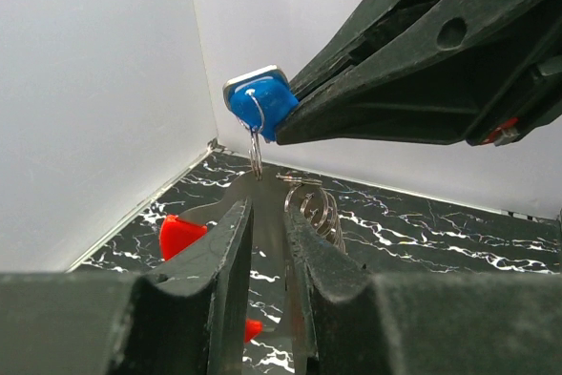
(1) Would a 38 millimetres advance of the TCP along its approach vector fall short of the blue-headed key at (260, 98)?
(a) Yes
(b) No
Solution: b
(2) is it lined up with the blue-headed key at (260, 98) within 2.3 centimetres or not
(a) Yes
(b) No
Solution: b
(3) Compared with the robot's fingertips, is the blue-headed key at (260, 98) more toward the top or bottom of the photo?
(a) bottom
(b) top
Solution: b
